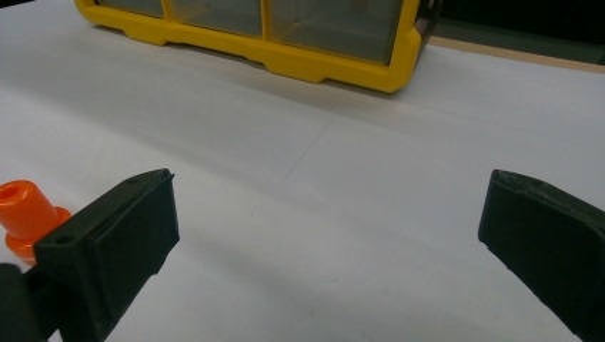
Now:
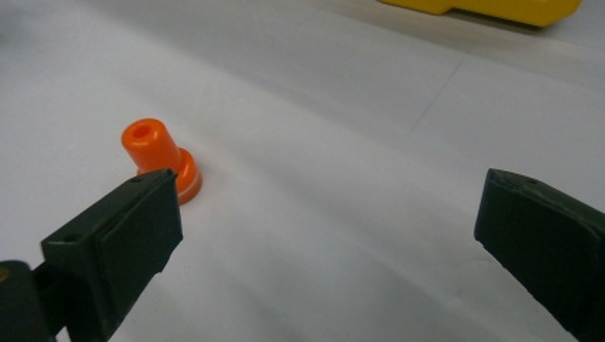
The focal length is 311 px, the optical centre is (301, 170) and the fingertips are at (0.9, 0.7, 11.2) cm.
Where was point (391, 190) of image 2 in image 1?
[263, 232]
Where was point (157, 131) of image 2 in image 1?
[27, 191]
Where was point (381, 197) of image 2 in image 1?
[254, 239]
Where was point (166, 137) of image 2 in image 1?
[37, 196]
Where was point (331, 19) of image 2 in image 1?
[227, 86]
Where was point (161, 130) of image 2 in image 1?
[32, 190]
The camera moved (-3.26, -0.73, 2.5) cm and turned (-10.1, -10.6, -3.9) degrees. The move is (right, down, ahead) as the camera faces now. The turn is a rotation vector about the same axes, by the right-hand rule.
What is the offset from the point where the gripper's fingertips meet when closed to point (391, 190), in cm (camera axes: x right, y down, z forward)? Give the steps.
In image 1: (263, 232)
Lens distortion: small
With the camera's turn undone = (263, 232) rotated by (10.1, 10.6, 3.9) degrees = (319, 175)
Parallax in x = 319 - 391 = -72 px
Pixels from centre = 319 - 301 = 18 px
Depth = (focal length * move right - pixels from centre * move ahead) / parallax = (311 * (-3.26) - 18 * 2.5) / (-72) = (-1013.86 - 45) / (-72) = -1058.86 / (-72) = 14.7 cm
Right of the camera = (x - centre x) * depth / focal length = (391 - 301) * 14.7 / 311 = 4.3 cm
Down from the camera = (y - centre y) * depth / focal length = (190 - 170) * 14.7 / 311 = 0.9 cm
Offset = (right, down, depth) - fingertips = (4.3, 0.9, 14.7) - (0.9, 0.7, 11.2) = (3.4, 0.2, 3.5) cm
Between the fingers? no
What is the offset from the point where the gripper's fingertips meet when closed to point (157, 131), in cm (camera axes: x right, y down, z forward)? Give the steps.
In image 1: (27, 191)
Lens distortion: small
With the camera's turn undone = (27, 191) rotated by (10.1, 10.6, 3.9) degrees = (115, 122)
Parallax in x = 115 - 157 = -42 px
Pixels from centre = 115 - 301 = -186 px
Depth = (focal length * move right - pixels from centre * move ahead) / parallax = (311 * (-3.26) - (-186) * 2.5) / (-42) = (-1013.86 - (-465)) / (-42) = -548.86 / (-42) = 13.1 cm
Right of the camera = (x - centre x) * depth / focal length = (157 - 301) * 13.1 / 311 = -6.1 cm
Down from the camera = (y - centre y) * depth / focal length = (131 - 170) * 13.1 / 311 = -1.6 cm
Offset = (right, down, depth) - fingertips = (-6.1, -1.6, 13.1) - (0.9, 0.7, 11.2) = (-7.0, -2.3, 1.9) cm
Between the fingers? no
